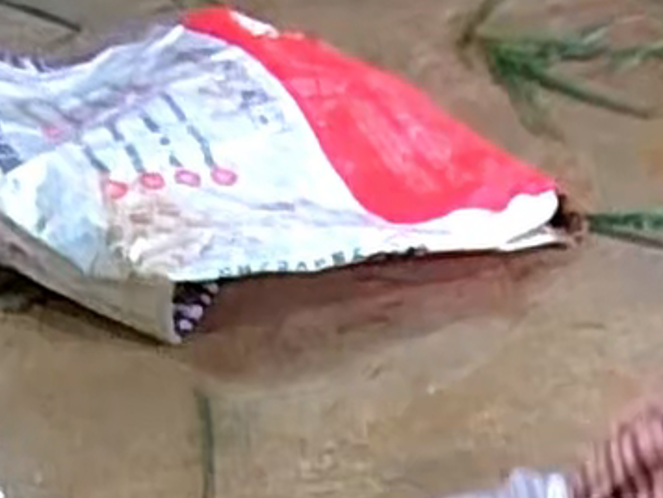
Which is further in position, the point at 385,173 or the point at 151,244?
the point at 385,173

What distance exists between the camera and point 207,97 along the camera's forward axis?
112.6cm

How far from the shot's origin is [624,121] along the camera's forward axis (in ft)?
4.59

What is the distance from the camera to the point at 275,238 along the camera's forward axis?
3.194ft

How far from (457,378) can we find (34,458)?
1.004 feet

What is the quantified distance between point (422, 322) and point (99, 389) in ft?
0.82

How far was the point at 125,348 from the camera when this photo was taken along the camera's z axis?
101.7 centimetres

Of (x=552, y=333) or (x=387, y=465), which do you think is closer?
(x=387, y=465)

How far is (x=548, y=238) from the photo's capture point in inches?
44.63

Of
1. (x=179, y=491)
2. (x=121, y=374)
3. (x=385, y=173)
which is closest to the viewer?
(x=179, y=491)

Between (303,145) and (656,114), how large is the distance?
1.570 ft

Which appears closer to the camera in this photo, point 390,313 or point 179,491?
point 179,491

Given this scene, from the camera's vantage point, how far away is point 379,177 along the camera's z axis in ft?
3.62

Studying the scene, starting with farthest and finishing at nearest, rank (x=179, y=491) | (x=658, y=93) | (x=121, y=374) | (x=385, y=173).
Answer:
(x=658, y=93) → (x=385, y=173) → (x=121, y=374) → (x=179, y=491)

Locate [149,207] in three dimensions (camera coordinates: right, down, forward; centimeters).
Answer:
(-12.8, -2.9, 98.2)

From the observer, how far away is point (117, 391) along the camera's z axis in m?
0.97

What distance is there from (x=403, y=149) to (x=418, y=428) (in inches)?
11.39

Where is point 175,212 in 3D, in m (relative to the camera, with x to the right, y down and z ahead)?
(-0.110, -0.025, 0.985)

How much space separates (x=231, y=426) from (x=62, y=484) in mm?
127

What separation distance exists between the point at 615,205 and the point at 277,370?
377 mm

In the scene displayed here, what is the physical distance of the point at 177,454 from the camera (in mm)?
921

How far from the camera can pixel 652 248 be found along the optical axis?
1.15m

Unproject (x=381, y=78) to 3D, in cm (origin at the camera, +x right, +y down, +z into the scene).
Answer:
(4.5, -15.3, 126.1)
